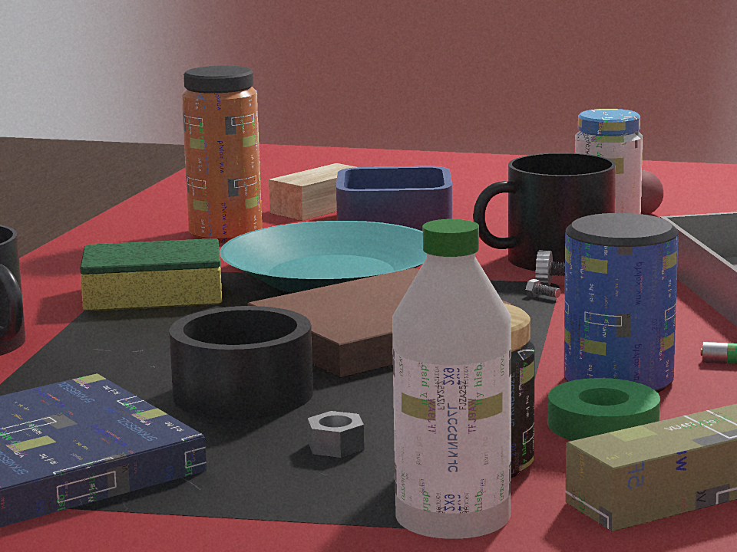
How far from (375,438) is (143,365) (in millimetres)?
222

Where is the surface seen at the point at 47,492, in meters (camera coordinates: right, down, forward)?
(-0.181, 0.123, 0.965)

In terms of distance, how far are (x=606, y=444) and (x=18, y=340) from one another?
497 mm

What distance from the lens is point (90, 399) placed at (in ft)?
3.56

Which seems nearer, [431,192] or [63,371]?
[63,371]

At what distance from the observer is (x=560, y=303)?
1.34 metres

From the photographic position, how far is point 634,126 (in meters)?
1.52

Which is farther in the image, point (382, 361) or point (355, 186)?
point (355, 186)

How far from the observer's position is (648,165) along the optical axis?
180.2 centimetres

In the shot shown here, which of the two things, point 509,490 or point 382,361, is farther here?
point 382,361

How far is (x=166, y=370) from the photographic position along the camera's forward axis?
120.2 cm

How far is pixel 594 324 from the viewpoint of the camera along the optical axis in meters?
1.12

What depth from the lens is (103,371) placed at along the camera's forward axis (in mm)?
1203

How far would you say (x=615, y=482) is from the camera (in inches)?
36.35

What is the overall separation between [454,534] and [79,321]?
48.7cm

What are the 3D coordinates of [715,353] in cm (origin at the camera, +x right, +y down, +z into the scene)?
(24.1, 5.4, 118.7)

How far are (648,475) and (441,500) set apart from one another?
4.53 inches
